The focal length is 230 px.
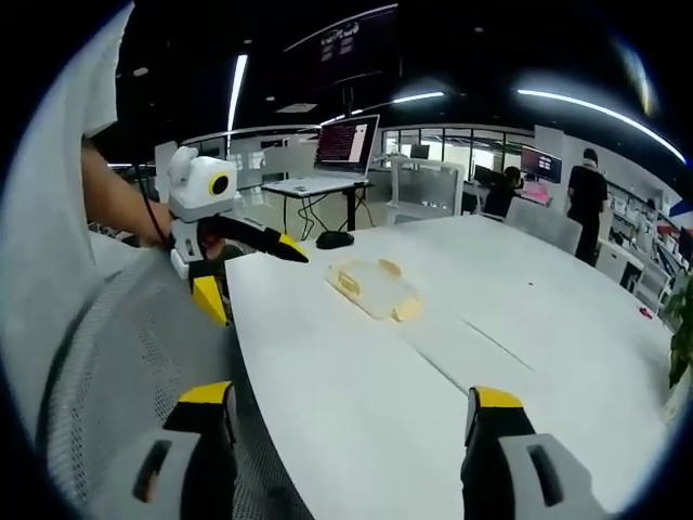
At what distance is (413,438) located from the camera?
175 millimetres

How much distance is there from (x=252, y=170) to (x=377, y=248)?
5072mm

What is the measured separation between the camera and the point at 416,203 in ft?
4.444

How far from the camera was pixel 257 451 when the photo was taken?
165 mm

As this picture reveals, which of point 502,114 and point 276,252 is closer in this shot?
point 276,252

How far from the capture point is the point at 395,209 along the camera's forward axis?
4.708 ft

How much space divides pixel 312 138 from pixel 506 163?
4486mm

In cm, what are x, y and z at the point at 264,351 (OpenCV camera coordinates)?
(-11.1, 10.2, 27.9)

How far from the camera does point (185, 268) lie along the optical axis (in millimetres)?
178

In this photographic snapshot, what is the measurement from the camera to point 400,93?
3.590m

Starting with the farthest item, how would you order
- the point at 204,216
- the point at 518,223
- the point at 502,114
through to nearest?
the point at 502,114 → the point at 518,223 → the point at 204,216

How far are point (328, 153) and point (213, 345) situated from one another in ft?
2.688

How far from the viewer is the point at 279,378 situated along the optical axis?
24.2cm

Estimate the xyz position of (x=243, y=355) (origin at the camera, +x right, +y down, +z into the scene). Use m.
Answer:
(-0.140, 0.107, 0.268)

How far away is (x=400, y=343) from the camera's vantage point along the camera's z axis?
0.294m

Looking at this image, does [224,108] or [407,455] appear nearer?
[407,455]

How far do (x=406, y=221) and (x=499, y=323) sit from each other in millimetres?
1184
